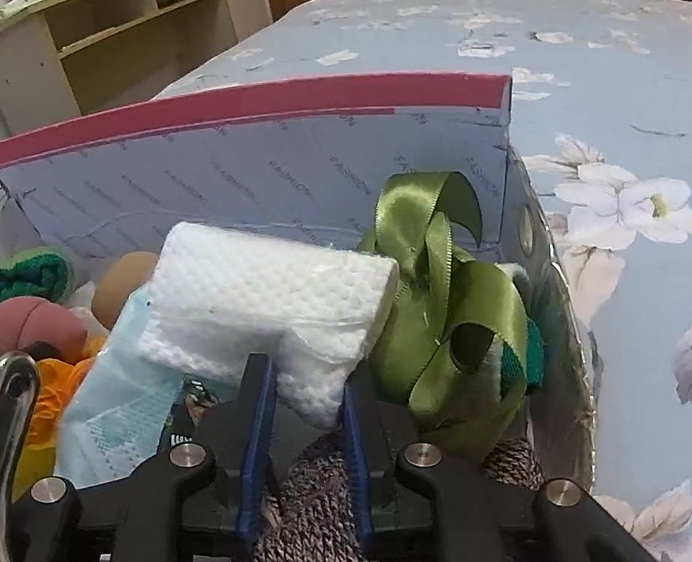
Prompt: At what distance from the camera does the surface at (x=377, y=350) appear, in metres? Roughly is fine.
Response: I'd estimate 0.12 m.

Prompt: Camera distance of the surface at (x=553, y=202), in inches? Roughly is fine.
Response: About 9 in from the camera.

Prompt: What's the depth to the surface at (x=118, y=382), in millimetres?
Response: It's about 121 mm away.

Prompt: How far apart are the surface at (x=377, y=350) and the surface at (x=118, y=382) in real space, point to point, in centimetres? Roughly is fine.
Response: approx 8 cm

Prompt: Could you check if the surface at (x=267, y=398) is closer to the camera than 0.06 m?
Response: No.

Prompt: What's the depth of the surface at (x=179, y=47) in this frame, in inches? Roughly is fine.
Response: The camera is 75 in from the surface at (x=179, y=47).

